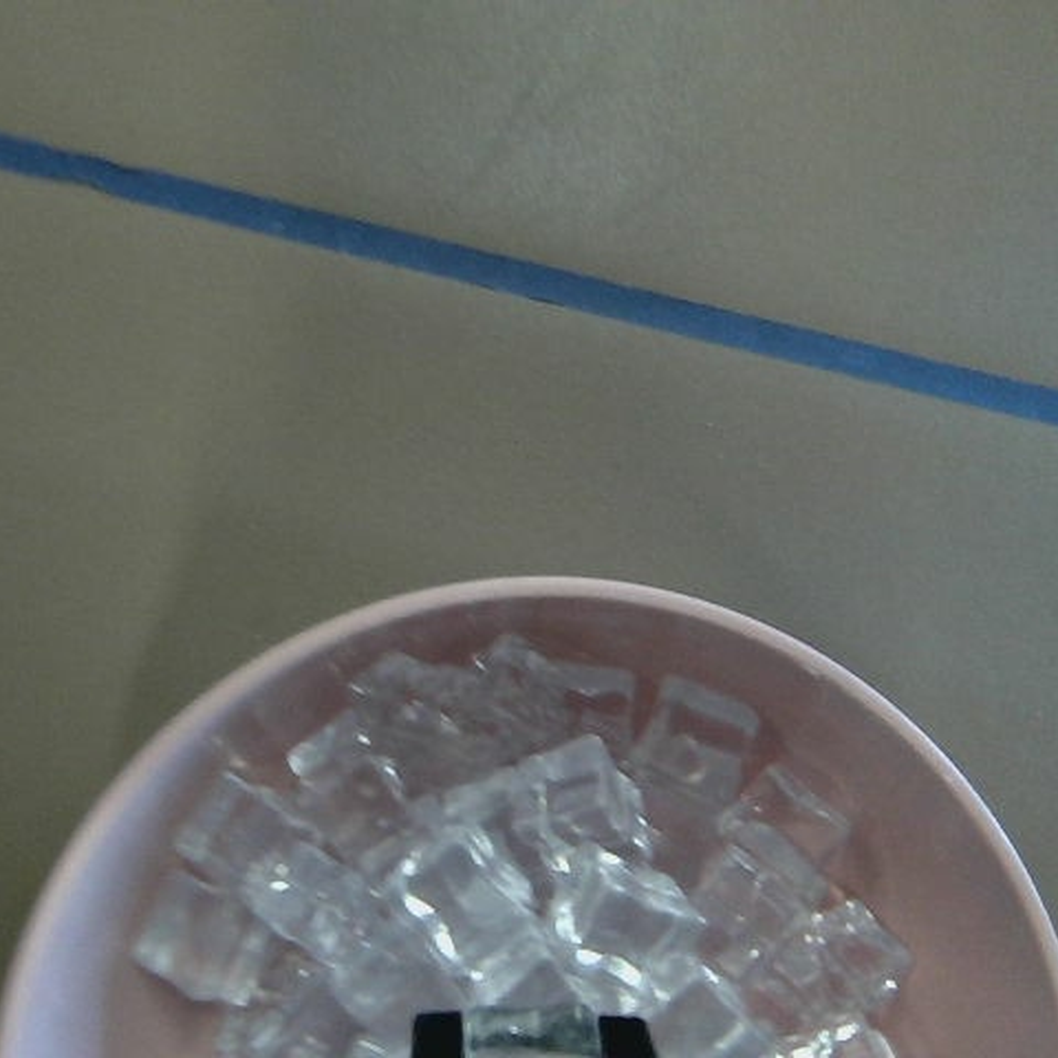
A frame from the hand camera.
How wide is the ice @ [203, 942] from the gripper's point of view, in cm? A gripper closing on the ice @ [203, 942] needs an opening of about 2.9 centimetres.
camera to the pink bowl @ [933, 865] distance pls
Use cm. The pink bowl @ [933, 865] lies at roughly 20.8 centimetres from the camera.
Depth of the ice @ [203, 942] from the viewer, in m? The ice @ [203, 942] sits 0.230 metres from the camera.
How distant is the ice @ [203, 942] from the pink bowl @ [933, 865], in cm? The straight-line distance between the pink bowl @ [933, 865] and the ice @ [203, 942] is 15.8 centimetres.
